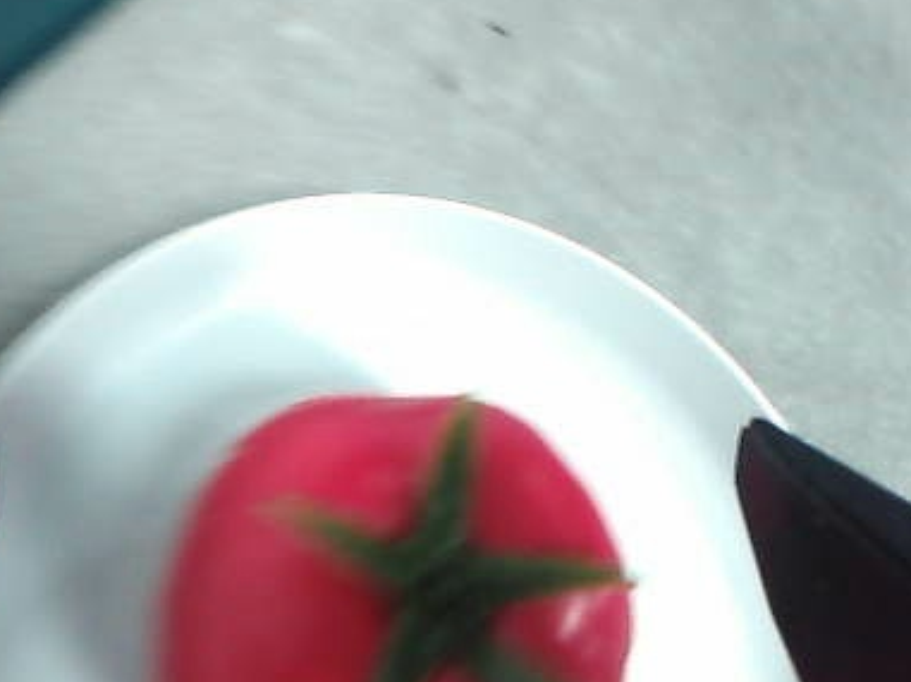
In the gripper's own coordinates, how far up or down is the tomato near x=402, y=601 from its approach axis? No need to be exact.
Down by 4 cm.
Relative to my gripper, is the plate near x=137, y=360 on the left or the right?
Left.
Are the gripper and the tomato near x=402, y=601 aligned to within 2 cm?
No.
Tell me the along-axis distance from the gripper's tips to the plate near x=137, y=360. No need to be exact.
Around 10 cm.
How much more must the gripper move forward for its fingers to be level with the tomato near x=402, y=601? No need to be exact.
Around 2 cm.
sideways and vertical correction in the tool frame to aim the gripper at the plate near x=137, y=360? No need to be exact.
Left by 5 cm / down by 4 cm.
